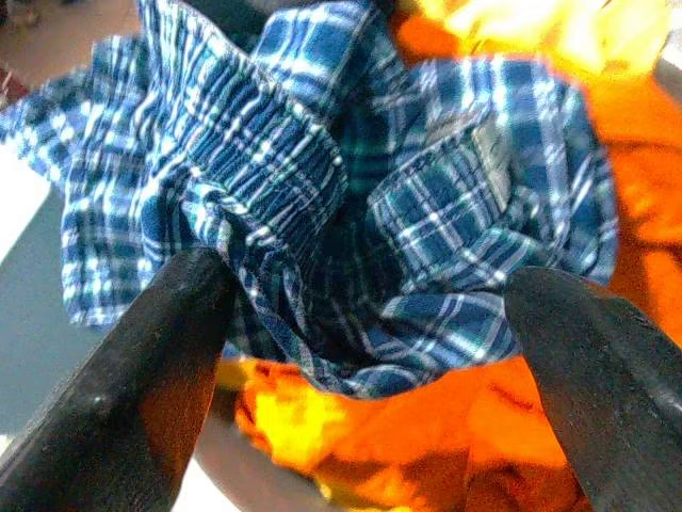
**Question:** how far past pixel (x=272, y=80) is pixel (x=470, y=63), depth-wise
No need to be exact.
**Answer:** 75 mm

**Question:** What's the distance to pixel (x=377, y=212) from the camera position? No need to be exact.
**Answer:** 129 mm

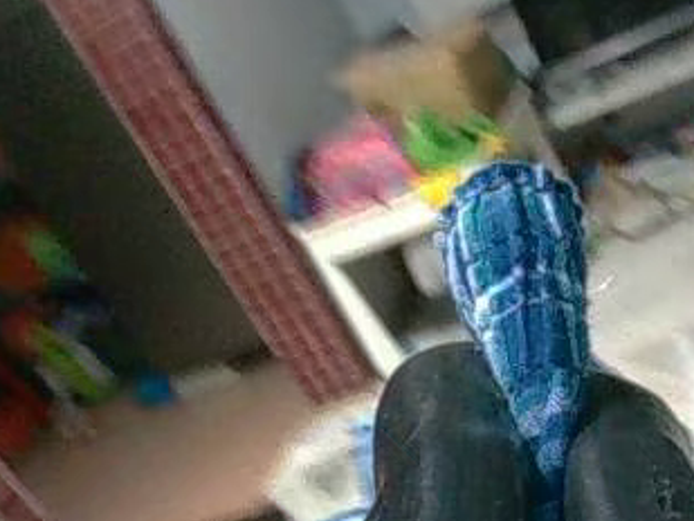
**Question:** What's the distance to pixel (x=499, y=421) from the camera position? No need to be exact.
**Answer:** 74 mm

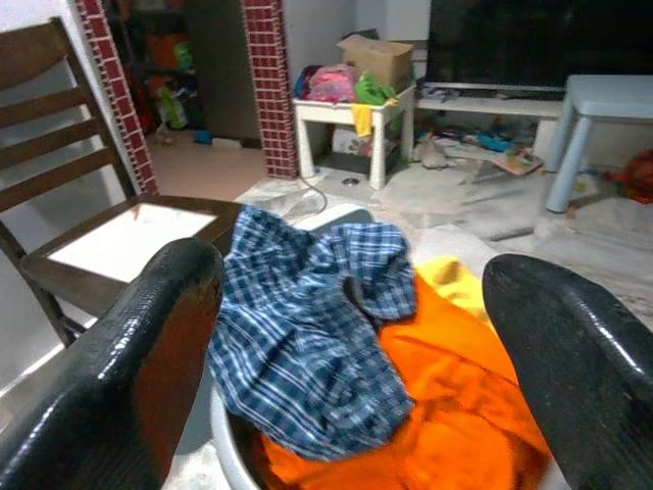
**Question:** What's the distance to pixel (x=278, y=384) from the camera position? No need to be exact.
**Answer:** 373 mm

